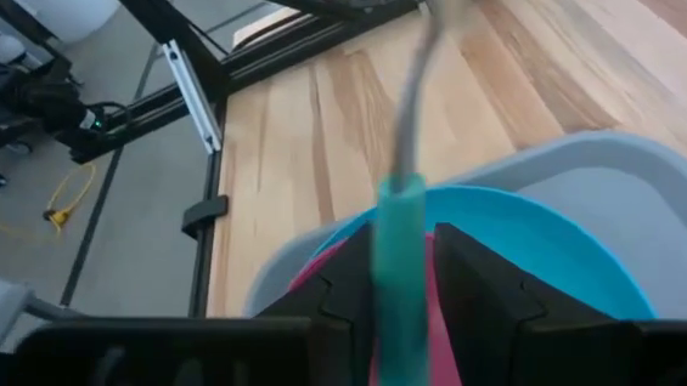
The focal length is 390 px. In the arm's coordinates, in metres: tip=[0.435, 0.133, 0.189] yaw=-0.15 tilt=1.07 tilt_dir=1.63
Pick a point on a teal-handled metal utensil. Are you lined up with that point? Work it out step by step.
Teal-handled metal utensil: pixel (398, 240)
Going straight down, the gripper lands at: (495, 375)
Gap right in the image: about 0.004 m
Gap up in the image: about -0.016 m, ignoring height (the point only appears above the landing spot because of the viewpoint)
Image right, in the arm's axes = (cos(yaw), sin(yaw)) = (cos(-0.15), sin(-0.15)) = (0.989, -0.149)
Image up, in the arm's axes = (-sin(yaw), cos(yaw)) = (0.149, 0.989)
Move = gap right * image right + gap up * image up = 0.004 * (0.989, -0.149) + (-0.016) * (0.149, 0.989) = (0.002, -0.016) m
New position = tip + move = (0.435, 0.133) + (0.002, -0.016) = (0.437, 0.117) m
Length of the move = sqrt(0.002^2 + (-0.016)^2) = 0.016 m
Lined up (within 0.02 m)? 0.016 < 0.02, so yes
